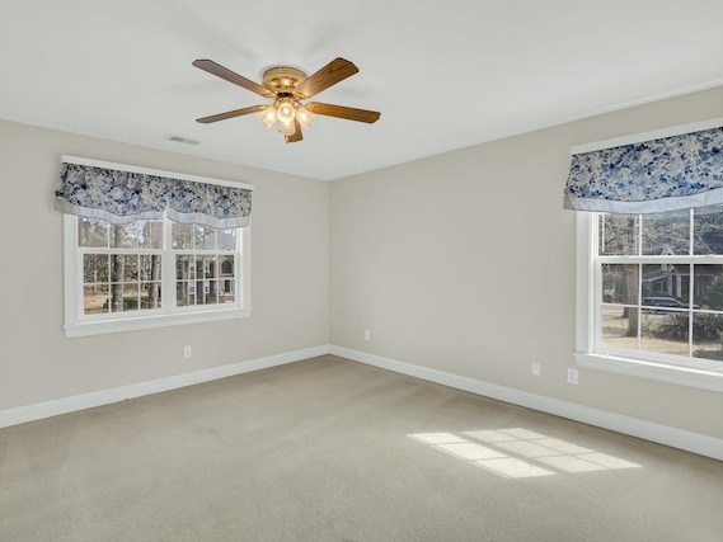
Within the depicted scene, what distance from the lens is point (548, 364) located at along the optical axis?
348 centimetres

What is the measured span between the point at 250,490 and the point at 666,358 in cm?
304

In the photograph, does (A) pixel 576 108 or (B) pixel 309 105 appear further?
(A) pixel 576 108

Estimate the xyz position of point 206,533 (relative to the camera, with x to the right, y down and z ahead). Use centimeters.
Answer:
(-77, 130, 191)

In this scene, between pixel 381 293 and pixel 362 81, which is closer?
pixel 362 81

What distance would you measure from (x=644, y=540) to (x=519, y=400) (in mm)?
1707

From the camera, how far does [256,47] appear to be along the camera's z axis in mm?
2132

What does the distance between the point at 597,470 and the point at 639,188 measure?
1.98 metres

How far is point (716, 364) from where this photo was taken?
279 centimetres

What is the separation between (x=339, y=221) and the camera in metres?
5.37

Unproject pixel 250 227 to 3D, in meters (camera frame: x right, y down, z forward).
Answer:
(-1.33, -0.52, 4.63)

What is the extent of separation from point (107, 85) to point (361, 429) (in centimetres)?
307

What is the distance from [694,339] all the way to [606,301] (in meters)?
0.58

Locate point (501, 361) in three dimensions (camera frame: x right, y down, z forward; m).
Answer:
(1.32, 0.86, 3.78)

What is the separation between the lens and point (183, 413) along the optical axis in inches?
132

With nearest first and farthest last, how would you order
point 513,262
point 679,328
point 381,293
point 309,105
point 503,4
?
point 503,4
point 309,105
point 679,328
point 513,262
point 381,293

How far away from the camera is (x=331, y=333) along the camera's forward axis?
5.53 metres

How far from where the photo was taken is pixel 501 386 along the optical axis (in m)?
3.78

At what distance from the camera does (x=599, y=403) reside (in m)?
3.19

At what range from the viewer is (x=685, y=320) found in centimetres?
292

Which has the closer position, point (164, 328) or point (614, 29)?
point (614, 29)

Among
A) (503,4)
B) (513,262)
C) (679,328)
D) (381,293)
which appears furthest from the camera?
(381,293)

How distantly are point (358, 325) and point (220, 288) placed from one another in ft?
5.94
